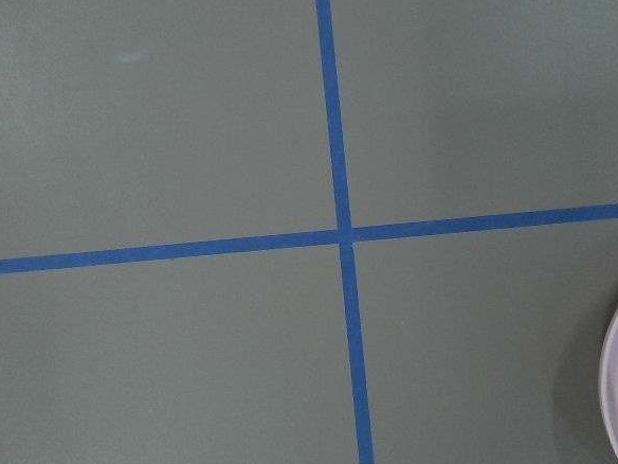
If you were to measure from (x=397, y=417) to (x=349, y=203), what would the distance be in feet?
0.50

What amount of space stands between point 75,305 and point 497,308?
0.30m

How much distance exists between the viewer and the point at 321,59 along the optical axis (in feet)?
1.15

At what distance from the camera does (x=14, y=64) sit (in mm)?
353

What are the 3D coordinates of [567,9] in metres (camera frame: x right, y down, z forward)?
(0.184, -0.158, 0.352)

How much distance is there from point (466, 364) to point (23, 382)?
31.1 centimetres

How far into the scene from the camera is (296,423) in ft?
1.12

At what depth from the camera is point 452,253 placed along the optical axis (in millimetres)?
344

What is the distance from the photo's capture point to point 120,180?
0.35 meters

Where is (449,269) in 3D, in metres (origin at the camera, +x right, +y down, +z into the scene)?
(0.098, 0.026, 0.344)

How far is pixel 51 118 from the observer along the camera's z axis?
13.81 inches

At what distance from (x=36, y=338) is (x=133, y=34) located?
22.9 centimetres

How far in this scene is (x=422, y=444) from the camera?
13.33 inches

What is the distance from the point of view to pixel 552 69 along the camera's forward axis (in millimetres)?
350

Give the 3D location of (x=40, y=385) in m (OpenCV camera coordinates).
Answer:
(-0.190, 0.108, 0.343)

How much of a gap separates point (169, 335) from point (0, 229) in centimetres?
14.4

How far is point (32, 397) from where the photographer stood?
1.125 ft

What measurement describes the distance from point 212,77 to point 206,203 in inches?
3.56
